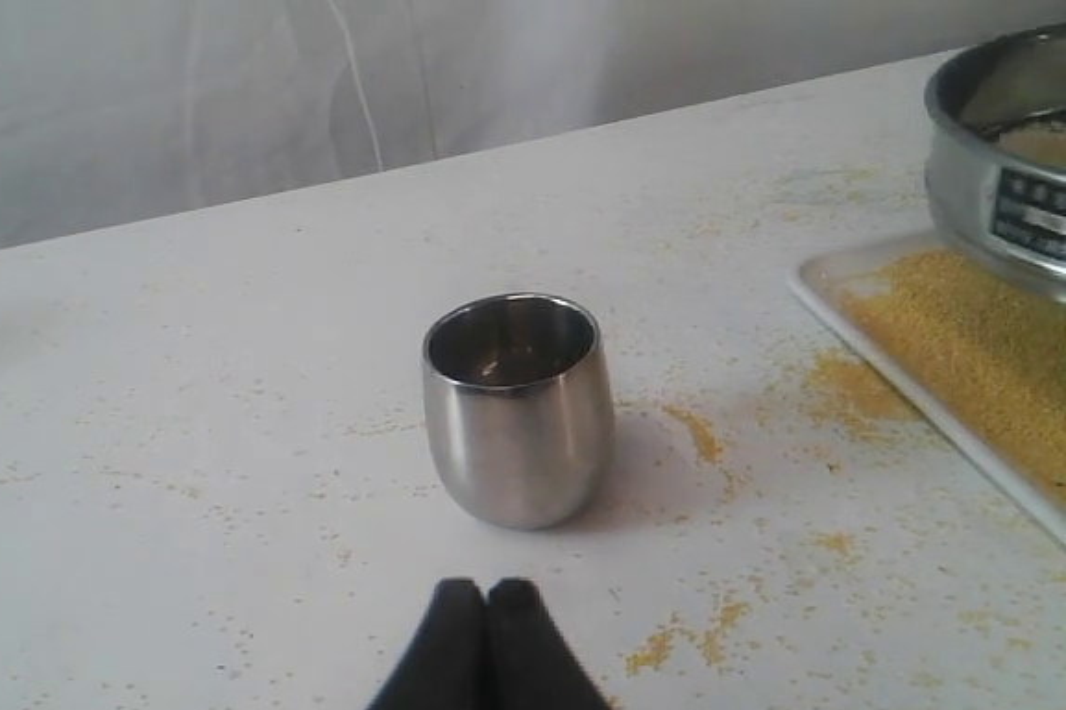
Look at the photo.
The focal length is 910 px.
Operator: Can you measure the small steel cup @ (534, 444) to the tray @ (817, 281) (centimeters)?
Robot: 24.1 centimeters
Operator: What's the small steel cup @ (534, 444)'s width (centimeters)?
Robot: 6.8 centimeters
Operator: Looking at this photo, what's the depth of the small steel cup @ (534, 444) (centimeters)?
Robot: 31.6 centimeters
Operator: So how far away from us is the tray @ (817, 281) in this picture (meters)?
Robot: 0.480 meters
